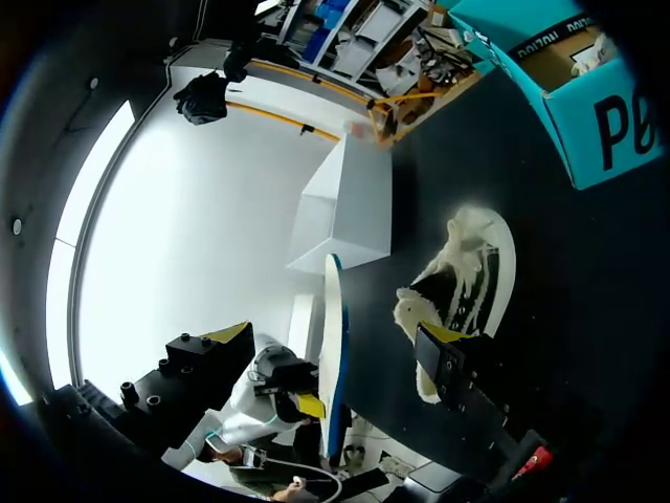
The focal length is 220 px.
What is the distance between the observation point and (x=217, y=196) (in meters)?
1.446

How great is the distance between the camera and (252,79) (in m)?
1.514

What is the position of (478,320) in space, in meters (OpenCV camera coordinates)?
(0.158, 0.079, 0.199)

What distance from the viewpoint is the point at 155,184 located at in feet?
4.024

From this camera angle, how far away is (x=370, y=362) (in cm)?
42.8

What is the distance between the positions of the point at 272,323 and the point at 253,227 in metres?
0.701

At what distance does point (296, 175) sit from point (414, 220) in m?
1.526

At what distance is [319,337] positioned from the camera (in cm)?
69.5

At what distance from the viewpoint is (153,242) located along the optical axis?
46.07 inches

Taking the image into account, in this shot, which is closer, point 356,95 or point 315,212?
point 315,212

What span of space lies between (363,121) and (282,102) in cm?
84.4

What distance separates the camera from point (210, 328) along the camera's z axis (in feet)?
4.137

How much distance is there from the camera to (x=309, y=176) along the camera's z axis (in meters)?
1.798

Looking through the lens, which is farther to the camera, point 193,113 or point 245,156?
point 245,156

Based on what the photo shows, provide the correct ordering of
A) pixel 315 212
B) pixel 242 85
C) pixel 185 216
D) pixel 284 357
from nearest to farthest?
1. pixel 284 357
2. pixel 315 212
3. pixel 185 216
4. pixel 242 85

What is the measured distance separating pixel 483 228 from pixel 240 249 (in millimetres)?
1511

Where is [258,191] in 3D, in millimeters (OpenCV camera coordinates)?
(-606, -448, 1594)

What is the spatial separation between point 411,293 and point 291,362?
0.242 m

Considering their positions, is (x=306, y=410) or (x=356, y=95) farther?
(x=356, y=95)

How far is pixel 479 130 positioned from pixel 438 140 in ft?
0.367

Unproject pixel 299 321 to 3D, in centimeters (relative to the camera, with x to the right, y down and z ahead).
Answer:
(-23.3, 45.5, 134.1)

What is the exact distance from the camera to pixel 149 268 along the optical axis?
1125 millimetres

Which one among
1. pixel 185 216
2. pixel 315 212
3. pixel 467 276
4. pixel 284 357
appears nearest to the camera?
pixel 467 276
